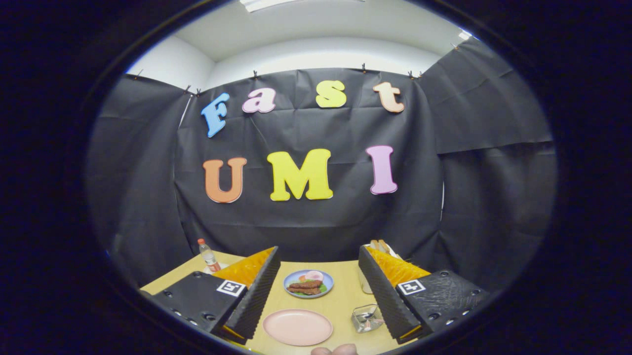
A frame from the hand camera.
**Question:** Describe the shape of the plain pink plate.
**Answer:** It is round, appearing as an oval from this angle.

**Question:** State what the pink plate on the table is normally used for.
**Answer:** Holding or serving food.

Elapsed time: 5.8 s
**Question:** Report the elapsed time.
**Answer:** The elapsed time is 5.8 s.

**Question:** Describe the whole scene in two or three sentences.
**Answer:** A wide fisheye view shows a light wooden table with a bottle, plates and a few other items, with two dark gripper fingers reaching in from either side. Behind the table hangs a black curtain decorated with large colourful letters spelling "Fast UMI". A white wall and ceiling are visible above the curtain.

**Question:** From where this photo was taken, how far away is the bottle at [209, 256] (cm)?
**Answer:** Its depth is about 46.6 cm.

